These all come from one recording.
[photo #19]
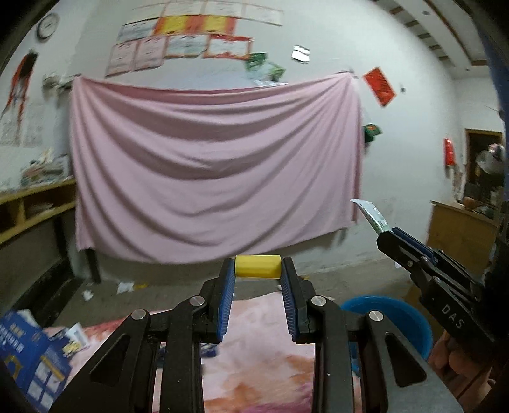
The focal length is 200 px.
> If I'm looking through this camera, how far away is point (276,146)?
Roughly 101.4 cm from the viewpoint.
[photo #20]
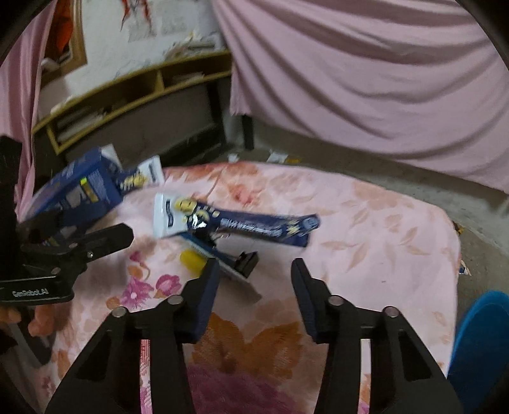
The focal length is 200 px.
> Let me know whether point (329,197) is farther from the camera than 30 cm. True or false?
False.
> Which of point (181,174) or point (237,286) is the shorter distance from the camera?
Point (237,286) is nearer the lens.
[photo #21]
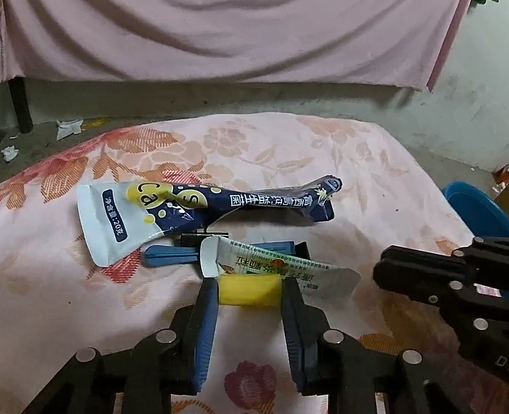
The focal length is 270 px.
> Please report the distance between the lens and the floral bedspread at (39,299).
That's 8.5 cm.
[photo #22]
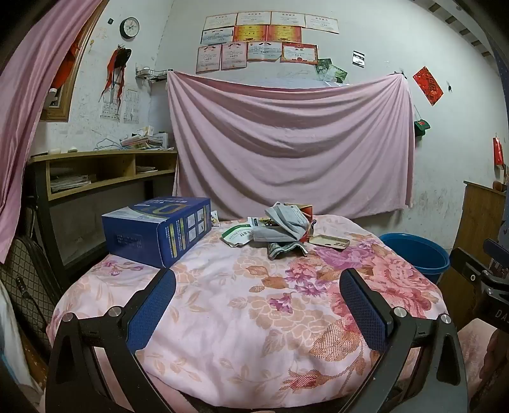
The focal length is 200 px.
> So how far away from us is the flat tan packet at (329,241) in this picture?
Looks like 38.1 cm.
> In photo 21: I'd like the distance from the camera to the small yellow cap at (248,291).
The depth is 11.3 cm.
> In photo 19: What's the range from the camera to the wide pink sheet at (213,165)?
I'd say 95.0 cm.
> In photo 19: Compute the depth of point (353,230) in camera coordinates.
The camera is 133.9 cm from point (353,230).
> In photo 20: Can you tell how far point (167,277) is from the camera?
It's roughly 14.2 cm from the lens.
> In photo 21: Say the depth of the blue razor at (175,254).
Roughly 11.8 cm.
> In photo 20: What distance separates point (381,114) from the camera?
Roughly 60.3 cm from the viewpoint.
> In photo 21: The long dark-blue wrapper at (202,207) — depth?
Roughly 12.1 cm from the viewpoint.
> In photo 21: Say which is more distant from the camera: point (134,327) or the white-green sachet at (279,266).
The white-green sachet at (279,266), by depth.
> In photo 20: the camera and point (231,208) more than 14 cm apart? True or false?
True.
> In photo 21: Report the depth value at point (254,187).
About 17.2 cm from the camera.
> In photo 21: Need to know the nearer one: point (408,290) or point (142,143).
point (408,290)
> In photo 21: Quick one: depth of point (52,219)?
Roughly 11.6 cm from the viewpoint.
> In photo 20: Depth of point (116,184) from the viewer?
21.6 cm or so.
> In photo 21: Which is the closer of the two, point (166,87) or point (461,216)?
Point (461,216).
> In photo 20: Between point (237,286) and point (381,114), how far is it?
About 85.8 cm apart.
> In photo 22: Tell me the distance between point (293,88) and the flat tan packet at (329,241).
approx 113.6 cm
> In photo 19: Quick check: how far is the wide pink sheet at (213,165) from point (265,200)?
Close to 33.1 cm.
